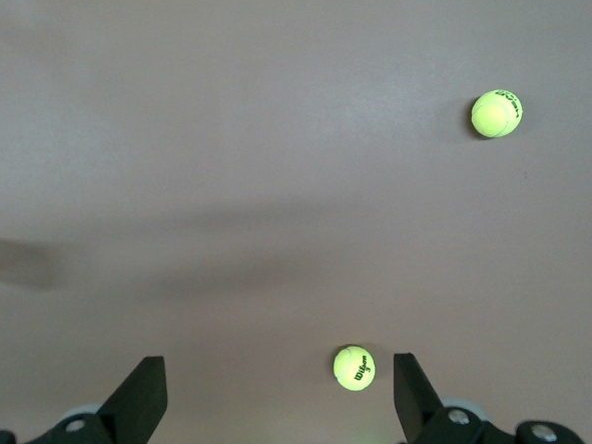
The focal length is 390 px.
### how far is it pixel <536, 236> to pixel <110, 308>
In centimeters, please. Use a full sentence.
Between pixel <536, 236> and pixel <110, 308>, the distance is 73.0 cm.

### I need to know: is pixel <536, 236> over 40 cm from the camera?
Yes

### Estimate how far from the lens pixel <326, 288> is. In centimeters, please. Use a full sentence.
The camera is separated from pixel <326, 288> by 65.4 cm.

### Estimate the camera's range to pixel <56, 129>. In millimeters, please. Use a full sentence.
The camera sees pixel <56, 129> at a depth of 631 mm.

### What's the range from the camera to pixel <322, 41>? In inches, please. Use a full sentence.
From the lens, pixel <322, 41> is about 22.8 in away.

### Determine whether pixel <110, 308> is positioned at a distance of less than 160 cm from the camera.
Yes

